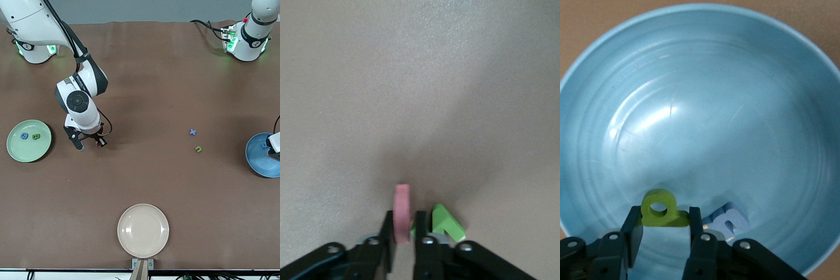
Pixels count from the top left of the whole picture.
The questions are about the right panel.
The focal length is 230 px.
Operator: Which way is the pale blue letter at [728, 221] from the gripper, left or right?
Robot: right
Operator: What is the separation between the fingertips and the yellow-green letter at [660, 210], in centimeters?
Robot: 1.3 cm
